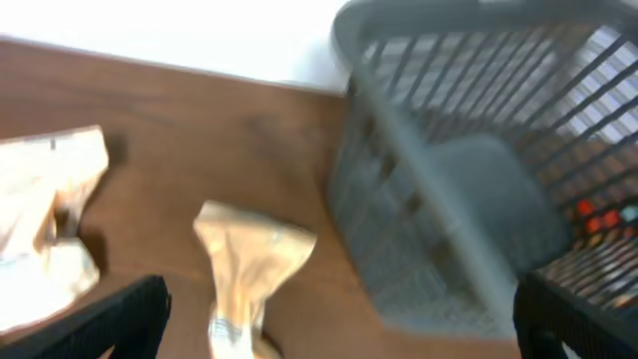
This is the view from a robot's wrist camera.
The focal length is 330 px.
**Question:** Please report the distance between the fingertips and the tan packet near (x=257, y=247). (Unit: millimeters)
**Answer:** From the fingertips, the distance to the tan packet near (x=257, y=247) comes to 303 mm.

